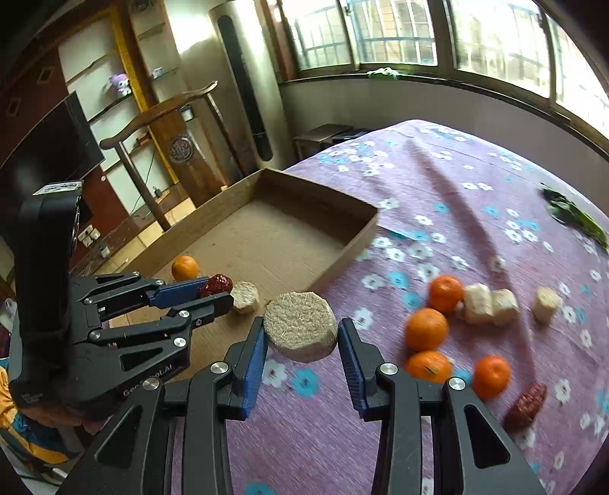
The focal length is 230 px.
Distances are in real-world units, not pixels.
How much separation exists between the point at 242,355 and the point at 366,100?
1.59m

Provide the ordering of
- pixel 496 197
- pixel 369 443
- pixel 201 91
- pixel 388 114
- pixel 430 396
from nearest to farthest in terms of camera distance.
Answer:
pixel 430 396 < pixel 369 443 < pixel 496 197 < pixel 201 91 < pixel 388 114

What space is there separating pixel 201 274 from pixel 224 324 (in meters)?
0.08

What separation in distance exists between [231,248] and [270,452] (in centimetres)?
23.3

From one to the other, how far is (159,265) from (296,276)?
0.20 meters

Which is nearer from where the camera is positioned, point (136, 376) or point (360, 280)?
point (136, 376)

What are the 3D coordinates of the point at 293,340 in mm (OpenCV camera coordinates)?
(-3, 35, 102)

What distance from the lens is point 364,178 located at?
35.5 centimetres

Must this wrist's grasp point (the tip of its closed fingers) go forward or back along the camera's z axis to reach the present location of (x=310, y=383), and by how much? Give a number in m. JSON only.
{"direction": "forward", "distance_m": 0.040}

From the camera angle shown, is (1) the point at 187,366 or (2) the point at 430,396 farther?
(1) the point at 187,366

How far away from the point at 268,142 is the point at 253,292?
1.82 metres

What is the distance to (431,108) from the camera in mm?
906

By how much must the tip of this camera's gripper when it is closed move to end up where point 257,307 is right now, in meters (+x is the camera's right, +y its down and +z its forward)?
(-0.043, 0.007, 0.093)

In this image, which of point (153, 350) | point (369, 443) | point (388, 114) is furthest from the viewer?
point (388, 114)

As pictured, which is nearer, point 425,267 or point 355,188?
point 425,267

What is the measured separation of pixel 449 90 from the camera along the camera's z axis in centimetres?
74.7

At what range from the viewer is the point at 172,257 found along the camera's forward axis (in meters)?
0.30

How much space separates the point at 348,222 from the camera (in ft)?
0.90

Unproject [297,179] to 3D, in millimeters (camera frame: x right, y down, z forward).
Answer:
(-6, -115, 311)

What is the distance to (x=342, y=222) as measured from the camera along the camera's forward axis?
0.28 m

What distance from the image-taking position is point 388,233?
0.26 metres

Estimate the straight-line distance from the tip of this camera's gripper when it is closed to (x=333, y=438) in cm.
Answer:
9.4

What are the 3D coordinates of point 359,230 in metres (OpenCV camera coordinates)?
(0.067, -0.037, 0.264)

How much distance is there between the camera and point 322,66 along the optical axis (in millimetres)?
1316

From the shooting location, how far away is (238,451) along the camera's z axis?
0.445 ft

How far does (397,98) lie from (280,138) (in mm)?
1036

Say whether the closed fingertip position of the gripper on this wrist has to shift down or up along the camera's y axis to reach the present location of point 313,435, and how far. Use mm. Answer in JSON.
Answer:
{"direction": "down", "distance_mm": 91}
